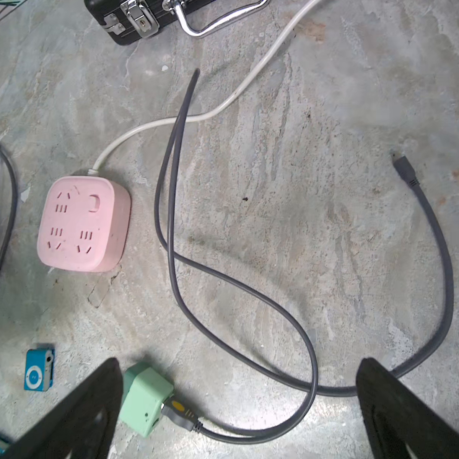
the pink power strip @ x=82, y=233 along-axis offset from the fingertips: 18.7 centimetres
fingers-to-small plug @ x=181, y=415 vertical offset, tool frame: 16.2 centimetres down
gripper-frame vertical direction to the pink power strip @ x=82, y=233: down
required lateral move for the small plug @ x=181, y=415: left
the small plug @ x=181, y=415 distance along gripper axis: 7.7 centimetres
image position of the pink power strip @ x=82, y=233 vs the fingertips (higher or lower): higher
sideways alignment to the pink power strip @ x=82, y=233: 17.1 centimetres left
